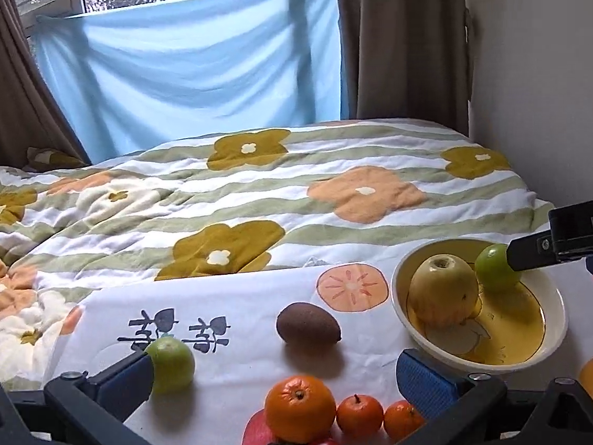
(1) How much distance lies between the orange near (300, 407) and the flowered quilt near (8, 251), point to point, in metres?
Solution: Best guess: 1.030 m.
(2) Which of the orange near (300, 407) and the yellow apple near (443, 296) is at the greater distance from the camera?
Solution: That would be the yellow apple.
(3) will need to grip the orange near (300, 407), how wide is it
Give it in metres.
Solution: It measures about 0.056 m.
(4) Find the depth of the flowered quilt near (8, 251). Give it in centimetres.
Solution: I'd estimate 93.6 cm.
